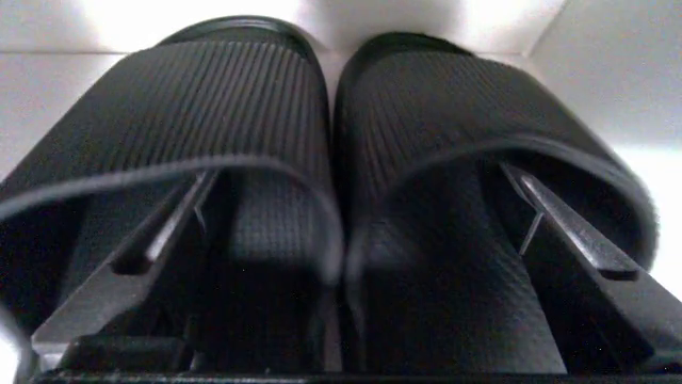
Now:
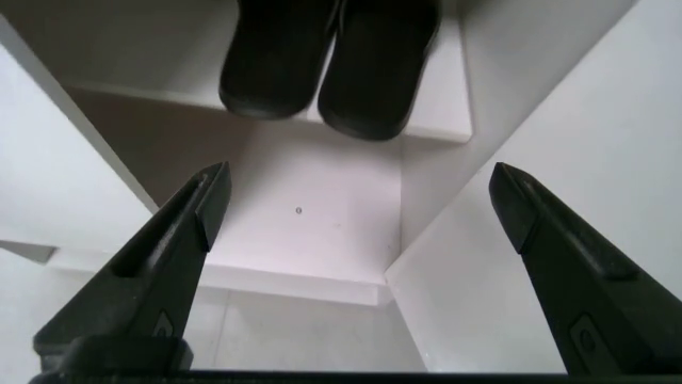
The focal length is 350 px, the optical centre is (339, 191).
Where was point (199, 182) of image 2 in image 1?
on the gripper
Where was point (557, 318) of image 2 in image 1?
on the gripper
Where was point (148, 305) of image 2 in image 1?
on the gripper
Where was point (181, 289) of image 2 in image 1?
on the gripper
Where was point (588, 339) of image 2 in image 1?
on the gripper
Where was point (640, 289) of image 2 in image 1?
on the gripper
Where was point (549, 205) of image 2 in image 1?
on the gripper
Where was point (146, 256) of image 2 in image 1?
on the gripper
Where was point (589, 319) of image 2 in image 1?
on the gripper
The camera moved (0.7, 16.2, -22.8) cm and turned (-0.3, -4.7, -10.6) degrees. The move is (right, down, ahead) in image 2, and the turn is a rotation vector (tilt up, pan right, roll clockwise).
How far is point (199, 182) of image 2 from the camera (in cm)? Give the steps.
Same point in image 1: it moves with the camera, so can't triangulate
Estimated depth ≈ 10.6 cm
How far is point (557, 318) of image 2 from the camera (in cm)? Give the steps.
Same point in image 1: it moves with the camera, so can't triangulate
Estimated depth ≈ 8.9 cm
